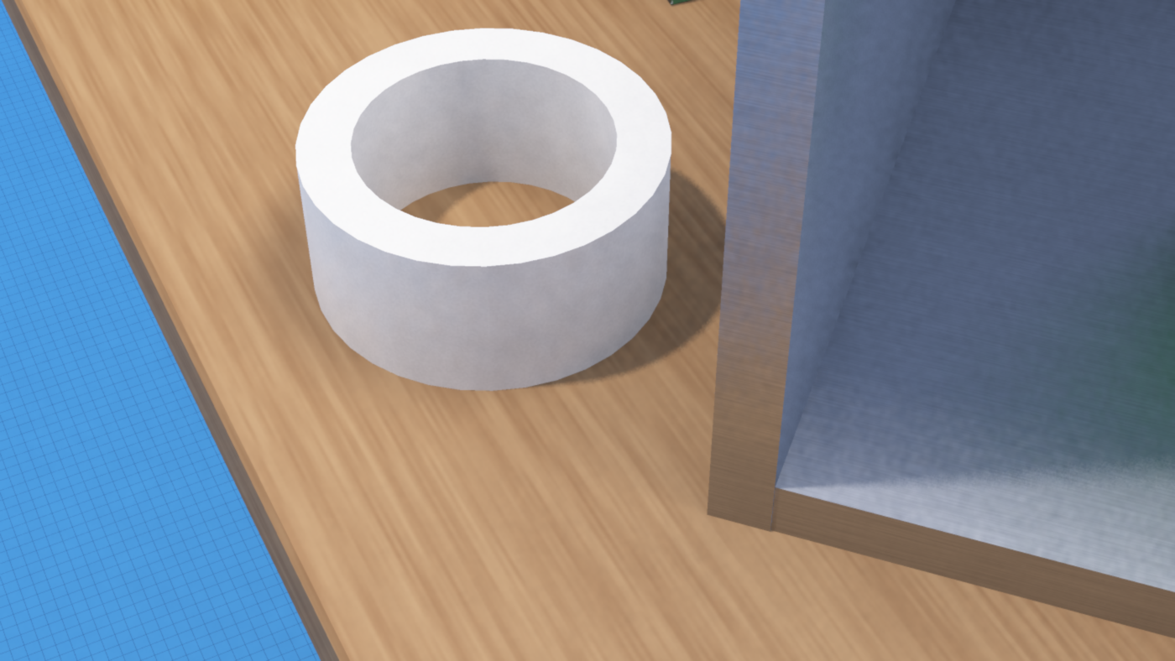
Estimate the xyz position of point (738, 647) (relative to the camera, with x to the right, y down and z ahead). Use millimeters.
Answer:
(38, 79, 467)

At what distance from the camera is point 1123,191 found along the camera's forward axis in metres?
0.564

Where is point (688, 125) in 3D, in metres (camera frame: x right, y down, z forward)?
(0.033, -0.067, 0.615)

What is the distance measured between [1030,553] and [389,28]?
305 mm

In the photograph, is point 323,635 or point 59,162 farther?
point 59,162

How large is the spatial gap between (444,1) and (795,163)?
28.8cm

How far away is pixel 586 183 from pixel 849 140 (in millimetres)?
134

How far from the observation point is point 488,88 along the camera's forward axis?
0.569m

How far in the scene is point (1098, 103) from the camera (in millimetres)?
594

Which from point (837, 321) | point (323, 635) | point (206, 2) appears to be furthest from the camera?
point (206, 2)

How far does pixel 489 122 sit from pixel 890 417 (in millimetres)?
162

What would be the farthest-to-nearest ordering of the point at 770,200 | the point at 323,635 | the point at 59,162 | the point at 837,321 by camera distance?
the point at 59,162
the point at 837,321
the point at 323,635
the point at 770,200

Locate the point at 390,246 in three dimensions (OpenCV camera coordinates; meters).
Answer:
(-0.053, -0.023, 0.502)

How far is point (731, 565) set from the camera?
1.592ft

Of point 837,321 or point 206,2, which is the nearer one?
point 837,321

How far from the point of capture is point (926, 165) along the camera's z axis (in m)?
0.573

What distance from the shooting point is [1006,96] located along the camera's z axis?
59.7 cm

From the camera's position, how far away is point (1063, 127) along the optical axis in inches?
23.06

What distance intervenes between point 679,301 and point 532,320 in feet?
0.197

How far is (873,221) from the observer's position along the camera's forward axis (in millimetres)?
553

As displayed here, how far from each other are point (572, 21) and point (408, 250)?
18.3 centimetres

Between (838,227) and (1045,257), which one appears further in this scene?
(1045,257)

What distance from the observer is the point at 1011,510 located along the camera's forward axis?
476 mm
